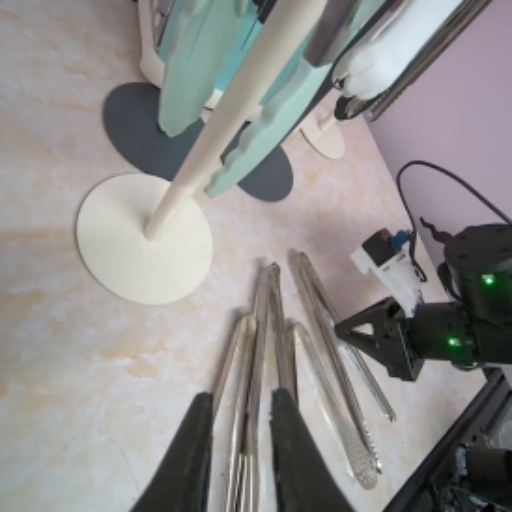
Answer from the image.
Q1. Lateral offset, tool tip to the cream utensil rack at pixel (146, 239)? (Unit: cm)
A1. 9.6 centimetres to the left

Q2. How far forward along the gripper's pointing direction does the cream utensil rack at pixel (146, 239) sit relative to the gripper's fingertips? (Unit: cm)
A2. roughly 20.2 centimetres

